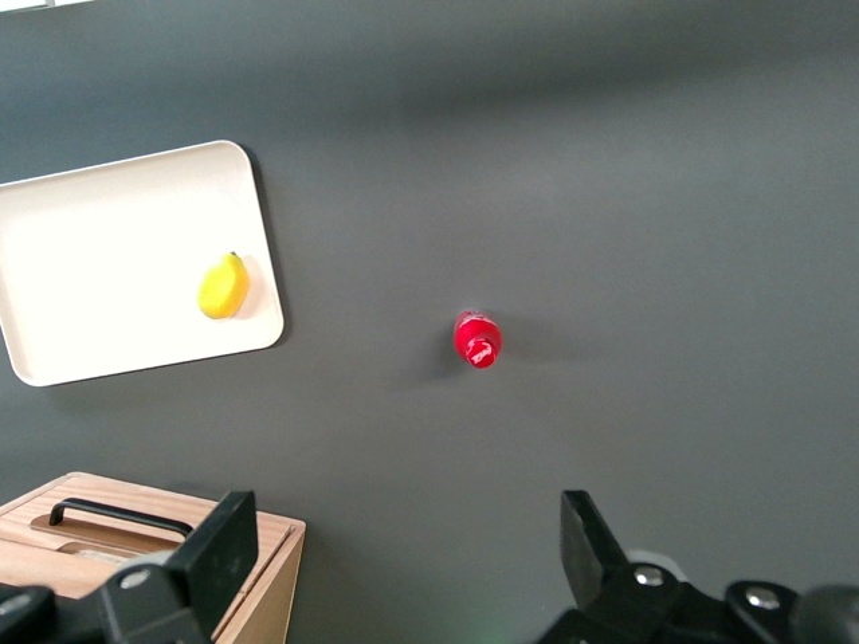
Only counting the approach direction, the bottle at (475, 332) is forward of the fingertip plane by 15.5 in.
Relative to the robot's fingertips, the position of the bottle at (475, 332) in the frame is higher.
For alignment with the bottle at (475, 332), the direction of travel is right.
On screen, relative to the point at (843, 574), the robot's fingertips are higher.
